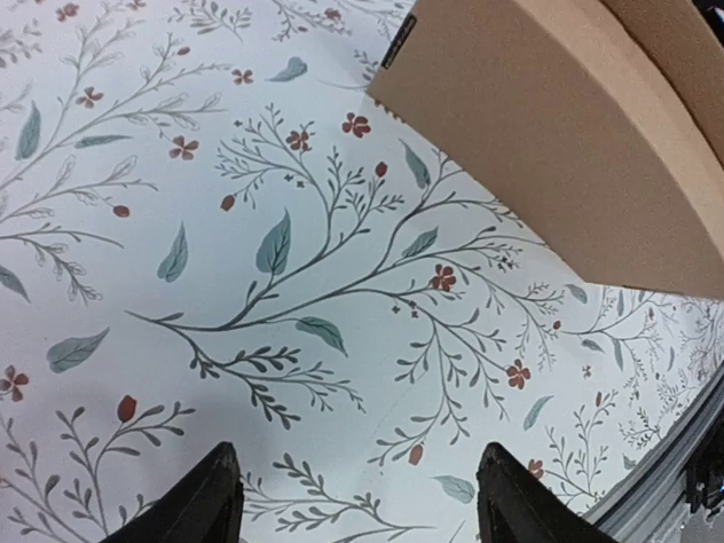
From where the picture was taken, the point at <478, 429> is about 191 mm away.
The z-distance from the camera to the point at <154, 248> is 152 mm.
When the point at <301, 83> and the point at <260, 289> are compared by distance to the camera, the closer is the point at <260, 289>.
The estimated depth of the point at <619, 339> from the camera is 256 mm.
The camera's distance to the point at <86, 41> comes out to 154 mm.
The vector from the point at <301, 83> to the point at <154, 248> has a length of 120 mm.
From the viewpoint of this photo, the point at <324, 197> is 188 mm away.
